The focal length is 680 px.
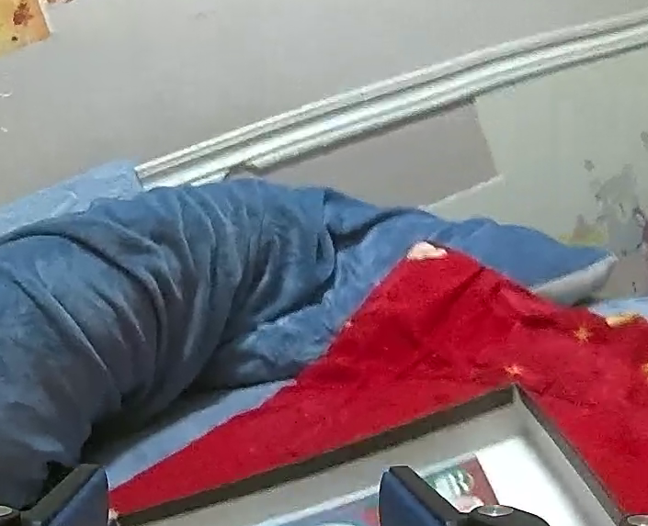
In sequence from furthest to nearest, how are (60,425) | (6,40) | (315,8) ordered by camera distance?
1. (315,8)
2. (6,40)
3. (60,425)

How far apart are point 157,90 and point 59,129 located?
20.7 cm

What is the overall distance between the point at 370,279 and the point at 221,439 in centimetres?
33.7

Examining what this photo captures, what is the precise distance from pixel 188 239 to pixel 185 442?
24.9cm

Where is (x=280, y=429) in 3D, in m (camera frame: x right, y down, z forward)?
(-0.042, 0.164, 0.666)

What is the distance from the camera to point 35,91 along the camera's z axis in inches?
48.06

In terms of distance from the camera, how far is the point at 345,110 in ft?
4.59

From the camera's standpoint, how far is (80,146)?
1247 millimetres

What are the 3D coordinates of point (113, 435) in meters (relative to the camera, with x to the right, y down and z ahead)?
(-0.265, 0.218, 0.821)

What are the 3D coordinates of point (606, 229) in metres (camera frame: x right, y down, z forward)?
(0.696, -0.091, 1.588)

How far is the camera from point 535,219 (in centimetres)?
152.5

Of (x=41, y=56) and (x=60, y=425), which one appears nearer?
(x=60, y=425)

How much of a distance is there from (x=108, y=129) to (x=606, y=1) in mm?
1299

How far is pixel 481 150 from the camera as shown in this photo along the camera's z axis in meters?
1.49

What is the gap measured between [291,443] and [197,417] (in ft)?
0.81

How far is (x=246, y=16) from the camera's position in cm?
134.5

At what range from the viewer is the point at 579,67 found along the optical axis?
5.162ft

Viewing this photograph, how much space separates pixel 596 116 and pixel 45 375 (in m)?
1.42

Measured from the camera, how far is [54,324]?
2.283ft

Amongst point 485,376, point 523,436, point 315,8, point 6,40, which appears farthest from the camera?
point 315,8

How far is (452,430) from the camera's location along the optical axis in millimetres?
482

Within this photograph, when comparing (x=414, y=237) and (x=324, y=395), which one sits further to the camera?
(x=414, y=237)

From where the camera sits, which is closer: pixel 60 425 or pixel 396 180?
pixel 60 425
